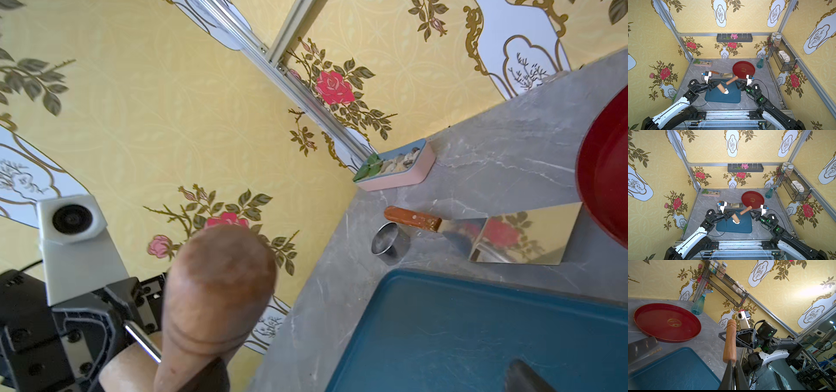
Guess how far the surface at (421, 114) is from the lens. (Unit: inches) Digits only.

27.7

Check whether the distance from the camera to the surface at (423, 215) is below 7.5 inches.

no

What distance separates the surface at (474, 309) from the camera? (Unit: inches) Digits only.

12.3

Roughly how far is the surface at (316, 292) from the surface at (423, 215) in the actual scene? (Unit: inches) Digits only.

13.2

